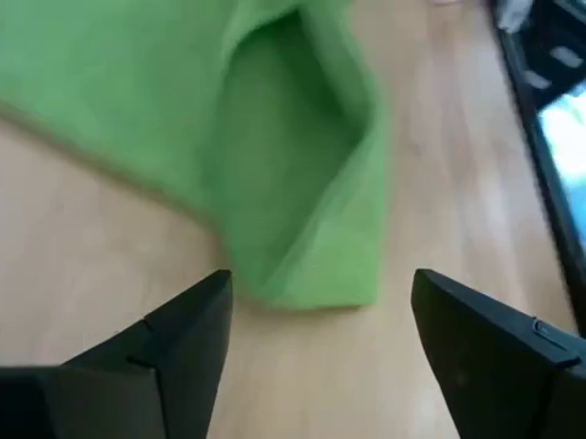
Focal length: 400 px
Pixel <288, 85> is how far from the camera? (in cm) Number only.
21.7
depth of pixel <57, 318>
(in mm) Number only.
121
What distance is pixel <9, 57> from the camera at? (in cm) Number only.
15.0
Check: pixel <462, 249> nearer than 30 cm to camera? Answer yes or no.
yes
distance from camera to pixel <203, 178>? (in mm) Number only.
168
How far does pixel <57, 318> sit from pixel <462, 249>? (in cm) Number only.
20.2
